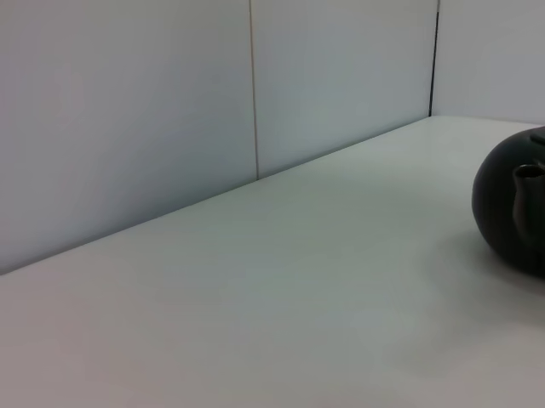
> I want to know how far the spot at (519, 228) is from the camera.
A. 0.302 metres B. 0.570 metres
A
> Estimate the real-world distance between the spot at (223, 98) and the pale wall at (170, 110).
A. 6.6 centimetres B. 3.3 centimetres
A
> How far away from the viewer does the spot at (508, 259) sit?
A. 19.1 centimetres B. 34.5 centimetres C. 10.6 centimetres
B
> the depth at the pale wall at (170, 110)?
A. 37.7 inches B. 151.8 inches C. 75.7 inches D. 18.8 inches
D
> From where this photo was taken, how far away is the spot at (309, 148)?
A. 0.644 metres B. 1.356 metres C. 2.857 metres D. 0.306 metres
A
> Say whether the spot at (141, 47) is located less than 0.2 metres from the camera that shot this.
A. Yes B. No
B
